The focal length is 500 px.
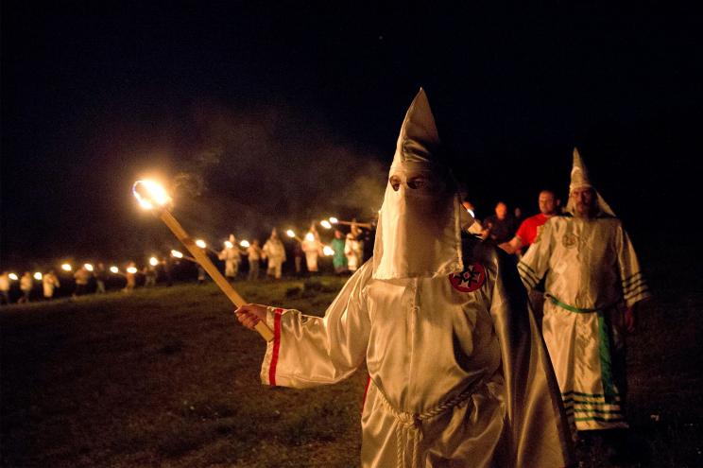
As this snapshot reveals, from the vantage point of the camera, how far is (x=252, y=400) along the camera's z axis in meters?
6.37

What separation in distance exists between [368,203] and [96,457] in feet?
48.4

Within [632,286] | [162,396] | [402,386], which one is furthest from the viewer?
[162,396]

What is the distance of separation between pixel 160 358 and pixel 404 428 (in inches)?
294

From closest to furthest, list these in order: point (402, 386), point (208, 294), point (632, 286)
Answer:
point (402, 386), point (632, 286), point (208, 294)

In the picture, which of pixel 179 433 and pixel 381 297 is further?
pixel 179 433

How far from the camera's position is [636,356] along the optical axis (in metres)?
6.98

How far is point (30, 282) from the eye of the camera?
26.5 m

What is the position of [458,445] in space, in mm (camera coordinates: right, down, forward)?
(524, 1034, 2439)

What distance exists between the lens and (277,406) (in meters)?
6.10

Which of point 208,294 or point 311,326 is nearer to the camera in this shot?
point 311,326

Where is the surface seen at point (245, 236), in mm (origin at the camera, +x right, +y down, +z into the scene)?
(-6355, 169, 29844)

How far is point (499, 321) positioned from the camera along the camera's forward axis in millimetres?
2475

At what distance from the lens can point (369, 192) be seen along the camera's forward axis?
19.5 metres

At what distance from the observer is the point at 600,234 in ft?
15.6

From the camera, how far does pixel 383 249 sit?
2.73 metres

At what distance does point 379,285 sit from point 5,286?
29365mm

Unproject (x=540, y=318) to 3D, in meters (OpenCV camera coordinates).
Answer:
(1.97, 0.88, 5.20)

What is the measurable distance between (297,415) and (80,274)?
25.1 m

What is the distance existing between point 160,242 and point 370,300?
37460 millimetres

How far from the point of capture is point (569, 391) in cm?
472

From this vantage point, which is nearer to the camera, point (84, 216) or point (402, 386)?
point (402, 386)

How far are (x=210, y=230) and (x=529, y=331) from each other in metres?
28.8
